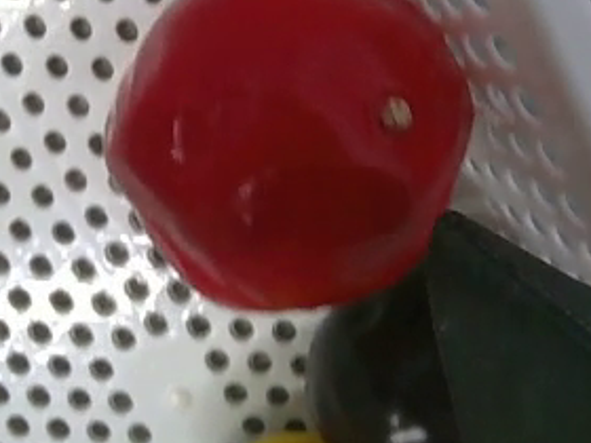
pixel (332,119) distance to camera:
5.8 in
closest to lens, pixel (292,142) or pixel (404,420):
Pixel (292,142)
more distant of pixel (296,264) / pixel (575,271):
Pixel (575,271)
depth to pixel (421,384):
7.5 in
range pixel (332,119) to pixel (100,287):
4.5 in
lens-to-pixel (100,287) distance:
9.3 in
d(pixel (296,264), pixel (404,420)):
2.1 in
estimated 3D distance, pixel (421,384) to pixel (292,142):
2.8 in
